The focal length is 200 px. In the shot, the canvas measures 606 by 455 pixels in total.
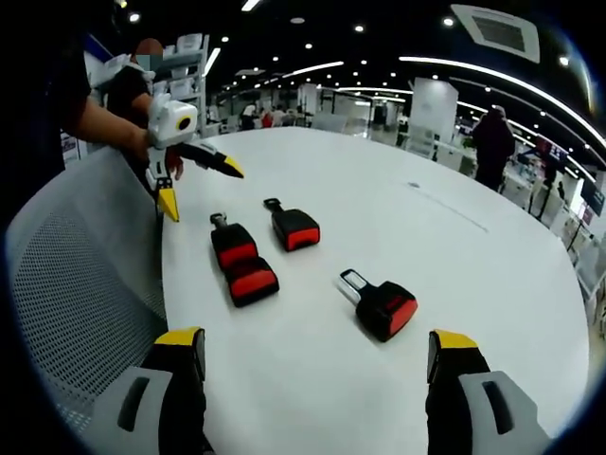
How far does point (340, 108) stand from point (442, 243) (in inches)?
229.75

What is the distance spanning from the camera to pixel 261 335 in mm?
170

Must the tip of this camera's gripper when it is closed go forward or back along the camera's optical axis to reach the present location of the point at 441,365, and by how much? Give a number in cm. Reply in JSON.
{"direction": "back", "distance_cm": 6.3}

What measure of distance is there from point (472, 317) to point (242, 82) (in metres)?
7.13

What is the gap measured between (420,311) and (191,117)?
40.9 centimetres

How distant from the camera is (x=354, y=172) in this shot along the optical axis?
0.56 meters

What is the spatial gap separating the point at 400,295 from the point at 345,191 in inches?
12.06

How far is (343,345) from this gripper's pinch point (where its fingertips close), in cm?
6.3

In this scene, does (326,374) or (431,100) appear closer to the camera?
(326,374)

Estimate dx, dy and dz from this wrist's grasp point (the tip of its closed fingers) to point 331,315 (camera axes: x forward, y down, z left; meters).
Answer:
(0.067, 0.019, -0.019)

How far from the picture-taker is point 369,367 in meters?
0.15

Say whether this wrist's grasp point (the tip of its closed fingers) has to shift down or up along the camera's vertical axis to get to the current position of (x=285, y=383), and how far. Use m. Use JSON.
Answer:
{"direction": "down", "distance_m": 0.061}

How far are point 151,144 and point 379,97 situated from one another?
20.348 ft

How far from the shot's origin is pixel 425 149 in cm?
302.3

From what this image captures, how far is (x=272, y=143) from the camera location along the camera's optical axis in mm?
936

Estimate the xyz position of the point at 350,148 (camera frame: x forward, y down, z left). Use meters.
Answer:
(0.897, -0.422, -0.201)

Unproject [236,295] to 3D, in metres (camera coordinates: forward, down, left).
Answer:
(0.182, 0.058, 0.072)

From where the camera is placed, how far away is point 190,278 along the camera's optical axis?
0.718 feet

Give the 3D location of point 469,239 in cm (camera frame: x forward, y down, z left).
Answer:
(31.4, 0.8, -32.4)

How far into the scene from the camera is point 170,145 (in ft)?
0.80

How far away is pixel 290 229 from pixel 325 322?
12.8 centimetres

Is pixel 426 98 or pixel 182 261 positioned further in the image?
pixel 426 98

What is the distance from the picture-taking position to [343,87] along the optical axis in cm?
493.4

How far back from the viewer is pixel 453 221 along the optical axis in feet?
1.21

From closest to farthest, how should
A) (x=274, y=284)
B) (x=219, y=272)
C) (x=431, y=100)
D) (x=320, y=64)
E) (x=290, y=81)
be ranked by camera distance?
(x=274, y=284), (x=219, y=272), (x=431, y=100), (x=320, y=64), (x=290, y=81)

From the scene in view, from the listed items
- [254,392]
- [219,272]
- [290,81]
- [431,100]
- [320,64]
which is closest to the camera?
[254,392]

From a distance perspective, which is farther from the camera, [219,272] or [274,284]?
[219,272]
